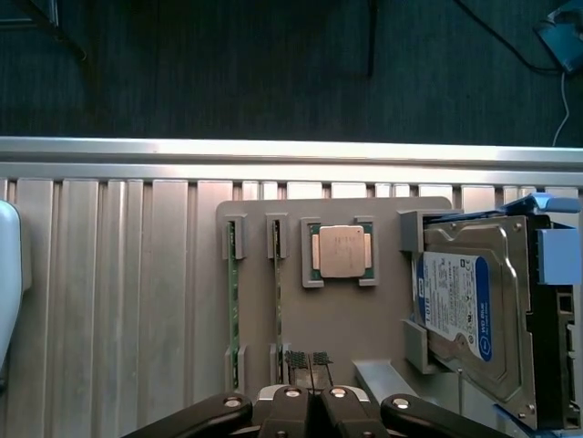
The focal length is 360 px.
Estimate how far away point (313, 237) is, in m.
0.301
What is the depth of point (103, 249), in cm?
31.5
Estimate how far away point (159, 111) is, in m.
1.152
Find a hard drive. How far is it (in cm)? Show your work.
Pixel: (498, 324)
Opposite edges: (488, 217), (499, 405)
Size in the image = √((499 − 488)² + (405 − 217)²) = 188 px
True size ≈ 10.1 cm
Distance = focal length × true size / size in the image = 360 × 10.1 / 188 = 19.3 cm
